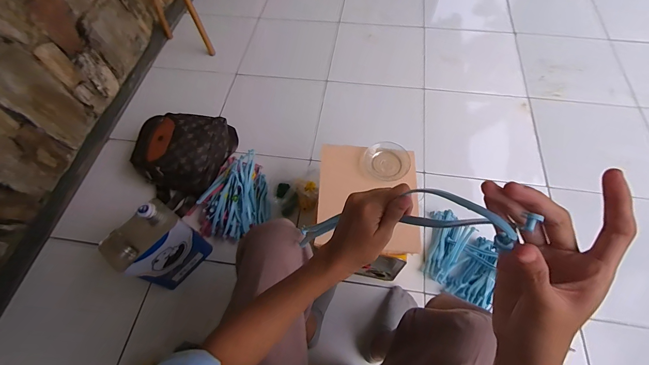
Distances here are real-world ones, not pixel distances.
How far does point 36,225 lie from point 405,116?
1257 mm

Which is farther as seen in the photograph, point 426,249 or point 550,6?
point 550,6

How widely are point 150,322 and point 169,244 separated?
277mm

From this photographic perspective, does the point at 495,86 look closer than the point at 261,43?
Yes

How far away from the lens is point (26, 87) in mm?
857

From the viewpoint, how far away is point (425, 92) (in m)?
1.19

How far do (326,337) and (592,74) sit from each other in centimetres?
128.7

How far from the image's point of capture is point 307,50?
4.275ft

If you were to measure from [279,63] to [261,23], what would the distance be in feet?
0.80

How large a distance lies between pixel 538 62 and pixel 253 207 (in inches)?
48.68

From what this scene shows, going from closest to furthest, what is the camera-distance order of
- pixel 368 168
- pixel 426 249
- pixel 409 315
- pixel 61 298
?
pixel 409 315, pixel 368 168, pixel 426 249, pixel 61 298

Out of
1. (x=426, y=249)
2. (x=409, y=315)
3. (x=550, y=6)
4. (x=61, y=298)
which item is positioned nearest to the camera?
(x=409, y=315)

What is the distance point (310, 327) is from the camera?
2.449 ft

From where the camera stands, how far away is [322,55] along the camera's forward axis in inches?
51.20

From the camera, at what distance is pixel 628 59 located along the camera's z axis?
1.23 m

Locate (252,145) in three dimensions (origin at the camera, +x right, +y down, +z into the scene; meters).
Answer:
(-0.265, -0.136, 1.118)

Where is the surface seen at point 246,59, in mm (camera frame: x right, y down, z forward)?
(-339, -532, 1317)

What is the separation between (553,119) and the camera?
107.1 centimetres

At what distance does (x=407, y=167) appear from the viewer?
75.5 centimetres

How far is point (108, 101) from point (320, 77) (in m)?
0.80

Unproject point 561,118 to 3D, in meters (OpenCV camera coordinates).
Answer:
(0.826, -0.223, 1.061)

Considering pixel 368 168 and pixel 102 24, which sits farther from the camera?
pixel 102 24

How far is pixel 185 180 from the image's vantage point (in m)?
0.95
